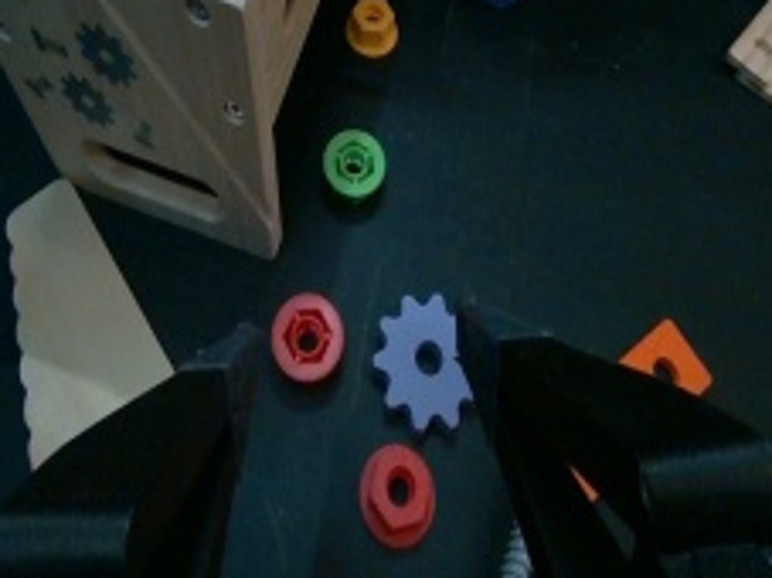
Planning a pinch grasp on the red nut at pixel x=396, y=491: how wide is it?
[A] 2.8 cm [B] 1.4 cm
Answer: A
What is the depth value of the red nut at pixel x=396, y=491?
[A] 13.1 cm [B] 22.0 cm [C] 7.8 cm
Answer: B
